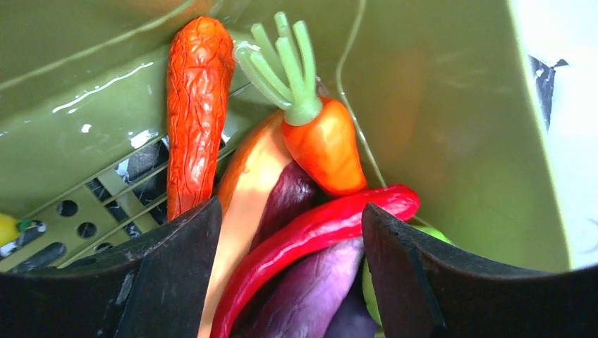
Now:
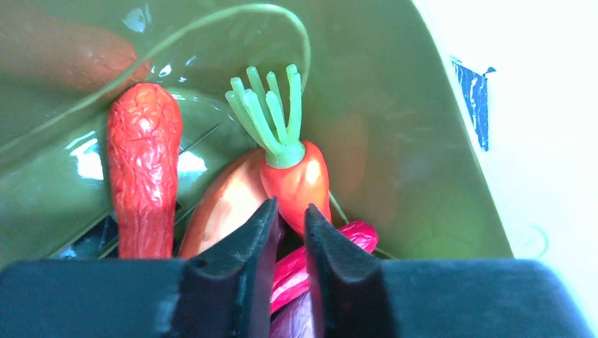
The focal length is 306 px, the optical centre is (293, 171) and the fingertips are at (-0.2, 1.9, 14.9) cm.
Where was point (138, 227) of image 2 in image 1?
[187, 149]
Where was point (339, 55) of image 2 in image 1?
out of view
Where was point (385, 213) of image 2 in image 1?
[429, 178]
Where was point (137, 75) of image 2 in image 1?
[200, 8]
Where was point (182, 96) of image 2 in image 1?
[237, 39]
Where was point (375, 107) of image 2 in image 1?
[432, 48]
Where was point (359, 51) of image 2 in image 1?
out of view
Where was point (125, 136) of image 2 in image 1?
[184, 63]
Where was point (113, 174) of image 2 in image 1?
[170, 99]
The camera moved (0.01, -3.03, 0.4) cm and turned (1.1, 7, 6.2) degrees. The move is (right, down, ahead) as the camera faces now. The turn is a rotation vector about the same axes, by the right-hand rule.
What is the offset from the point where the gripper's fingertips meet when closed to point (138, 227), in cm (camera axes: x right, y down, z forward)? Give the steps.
Match in image 1: (187, 149)
Lens distortion: small
Corrected for the turn = (187, 149) rotated by (-1.1, -7, -6.2) degrees = (142, 168)
Disparity in y = 168 - 227 = -59 px
Pixels from centre = 168 - 171 = -3 px
Depth = (focal length × move down - pixels from centre × move ahead) / disparity = (306 × (-3.03) - (-3) × 0.4) / (-59) = (-927.18 - (-1.2)) / (-59) = -925.98 / (-59) = 15.7 cm
Right of the camera = (x - centre x) × depth / focal length = (138 - 293) × 15.7 / 306 = -8.0 cm
Down from the camera = (y - centre y) × depth / focal length = (227 - 171) × 15.7 / 306 = 2.9 cm
Offset = (right, down, depth) - fingertips = (-8.0, 2.9, 15.7) - (-0.2, 1.9, 14.9) = (-7.8, 1.0, 0.8) cm
Between the fingers? no
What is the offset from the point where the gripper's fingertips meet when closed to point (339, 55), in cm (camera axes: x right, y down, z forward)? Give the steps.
Match in image 1: out of view, so can't triangulate
Depth by eye ≈ 14.0 cm
Right of the camera = (x - centre x) × depth / focal length = (339 - 293) × 14.0 / 306 = 2.1 cm
Down from the camera = (y - centre y) × depth / focal length = (55 - 171) × 14.0 / 306 = -5.3 cm
Offset = (right, down, depth) - fingertips = (2.1, -5.3, 14.0) - (-0.2, 1.9, 14.9) = (2.3, -7.2, -0.9) cm
Between the fingers? no
